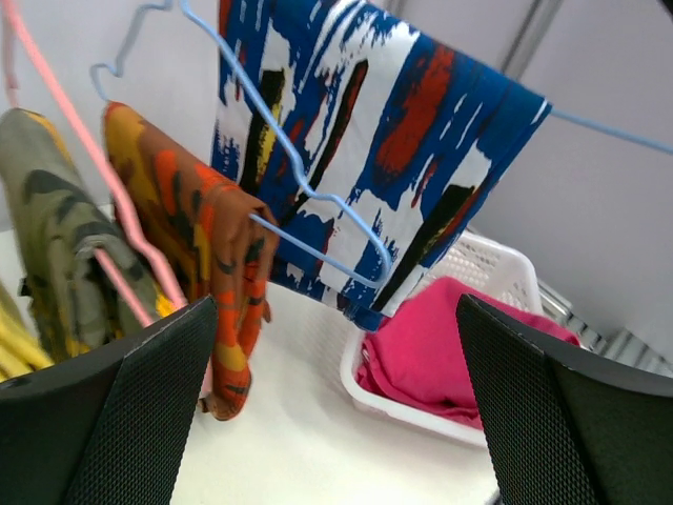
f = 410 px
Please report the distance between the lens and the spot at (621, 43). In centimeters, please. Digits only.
59.0
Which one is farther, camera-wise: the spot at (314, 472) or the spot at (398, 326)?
spot at (398, 326)
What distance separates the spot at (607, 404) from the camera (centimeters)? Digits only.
6.6
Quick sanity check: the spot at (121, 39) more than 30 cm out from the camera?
Yes.
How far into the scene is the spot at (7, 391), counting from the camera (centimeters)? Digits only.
6.7
